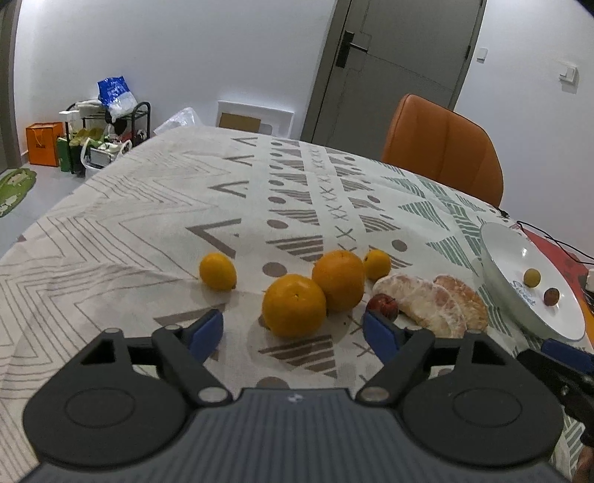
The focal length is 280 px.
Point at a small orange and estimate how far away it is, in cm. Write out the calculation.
Pixel: (218, 271)
Edges: (217, 252), (217, 291)
Size in the image = 291 − 252 = 39 px
Real size ≈ 2.6 cm
Distance from the camera = focal length × real size / size in the image = 280 × 2.6 / 39 = 18.7 cm
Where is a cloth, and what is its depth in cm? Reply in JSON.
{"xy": [352, 337], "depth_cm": 17.7}
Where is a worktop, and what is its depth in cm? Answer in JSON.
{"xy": [149, 223], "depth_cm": 20.9}
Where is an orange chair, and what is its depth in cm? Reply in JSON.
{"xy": [446, 149], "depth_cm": 71.5}
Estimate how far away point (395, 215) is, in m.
0.324
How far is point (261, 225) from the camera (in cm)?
23.5
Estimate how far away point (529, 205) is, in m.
0.842
